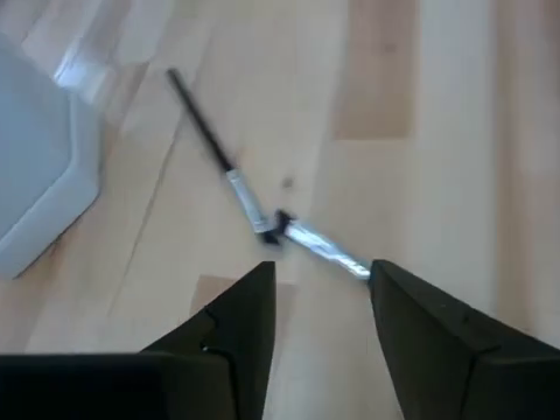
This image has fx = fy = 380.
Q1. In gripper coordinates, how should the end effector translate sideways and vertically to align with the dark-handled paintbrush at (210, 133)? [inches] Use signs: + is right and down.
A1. (-2.2, -1.0)

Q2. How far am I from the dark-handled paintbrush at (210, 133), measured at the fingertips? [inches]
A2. 5.2

